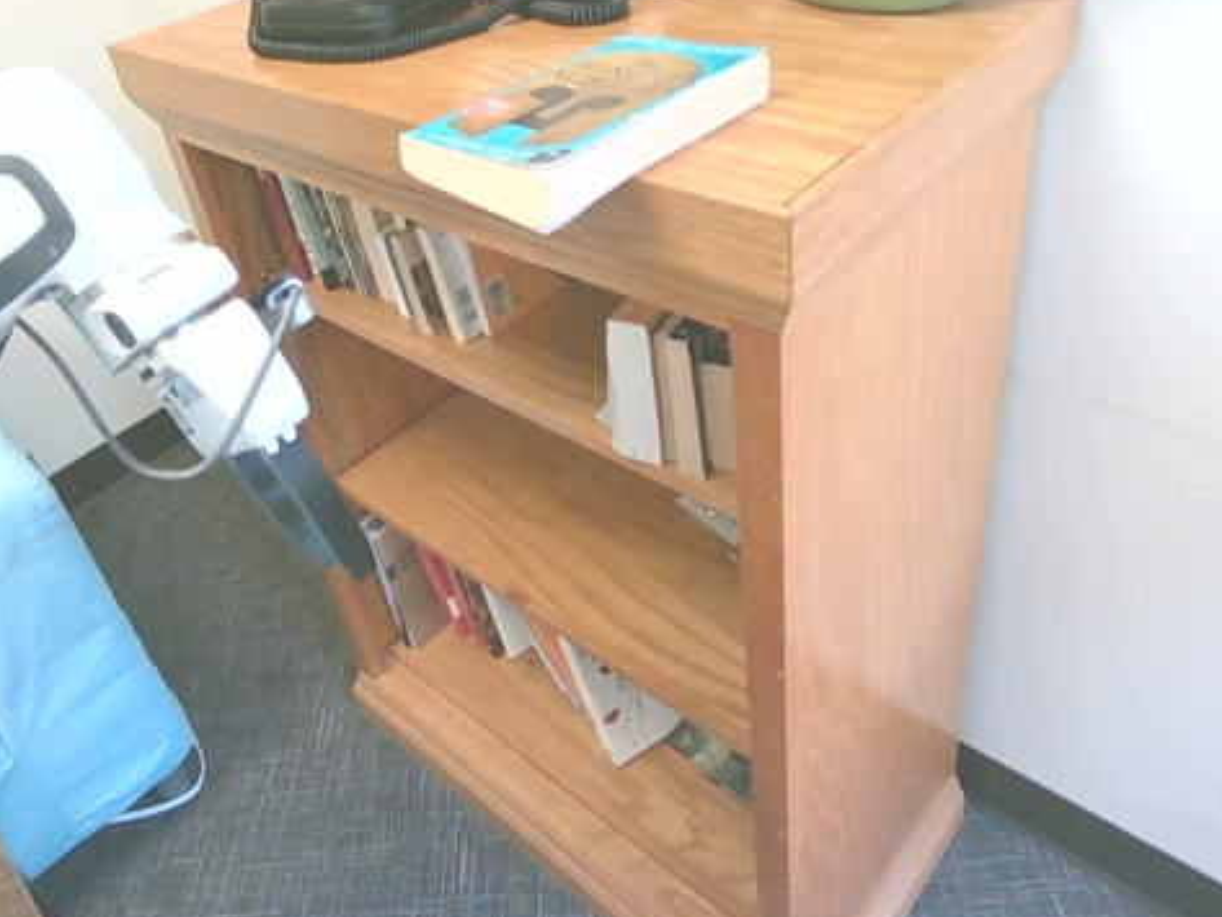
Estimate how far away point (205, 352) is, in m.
0.509
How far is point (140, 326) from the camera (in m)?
0.510
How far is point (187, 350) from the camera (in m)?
0.507
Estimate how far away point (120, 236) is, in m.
0.555
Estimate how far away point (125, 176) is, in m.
0.567
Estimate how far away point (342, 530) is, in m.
0.565
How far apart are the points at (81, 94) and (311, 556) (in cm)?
31.2
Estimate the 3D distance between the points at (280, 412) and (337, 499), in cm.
7.3
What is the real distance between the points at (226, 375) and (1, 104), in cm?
19.9
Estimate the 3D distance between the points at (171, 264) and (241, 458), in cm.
15.8
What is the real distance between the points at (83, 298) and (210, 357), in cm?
10.1
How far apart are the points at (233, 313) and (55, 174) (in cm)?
13.1
